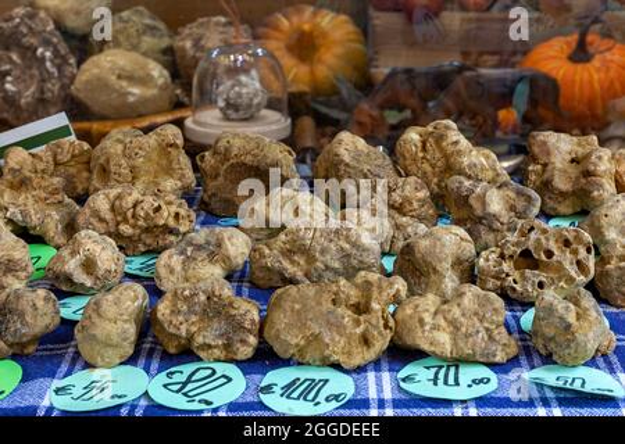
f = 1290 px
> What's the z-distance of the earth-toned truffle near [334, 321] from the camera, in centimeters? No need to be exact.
61 centimeters, roughly.
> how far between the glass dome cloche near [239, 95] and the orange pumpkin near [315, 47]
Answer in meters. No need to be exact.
Around 0.10 meters, point to point.
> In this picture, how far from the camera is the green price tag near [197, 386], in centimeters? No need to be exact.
That's 59 centimeters.
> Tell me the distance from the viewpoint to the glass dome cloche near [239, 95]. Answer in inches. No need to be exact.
Around 38 inches.
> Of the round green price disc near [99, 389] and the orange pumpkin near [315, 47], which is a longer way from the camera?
The orange pumpkin is the farther one.
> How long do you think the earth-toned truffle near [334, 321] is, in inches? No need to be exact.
It's about 3 inches long.
